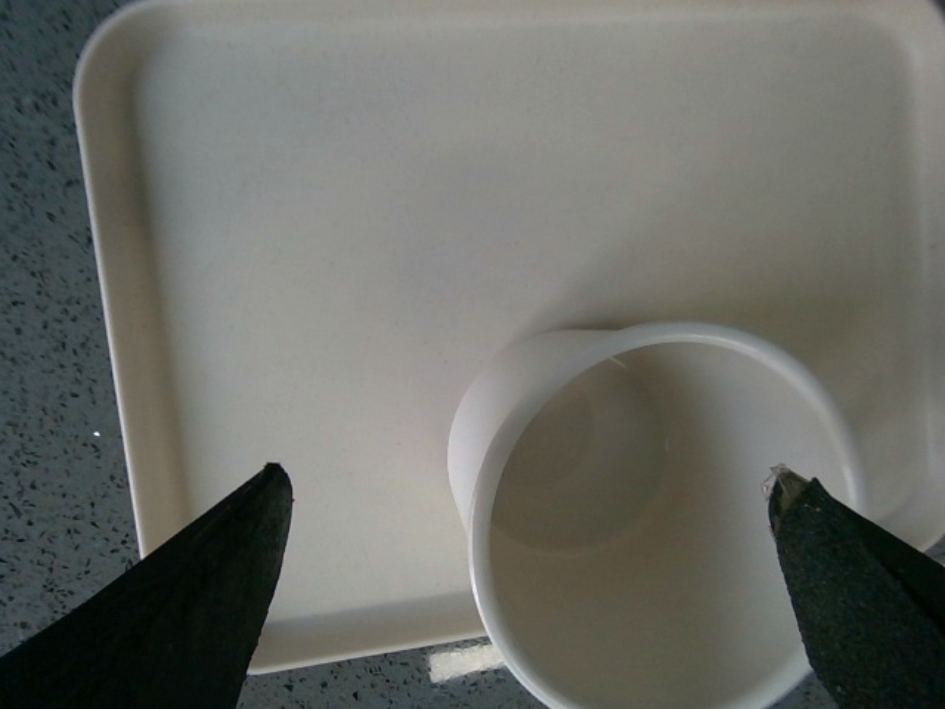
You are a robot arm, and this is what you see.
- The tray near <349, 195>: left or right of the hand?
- Left
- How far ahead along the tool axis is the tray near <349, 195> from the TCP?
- About 12.6 centimetres
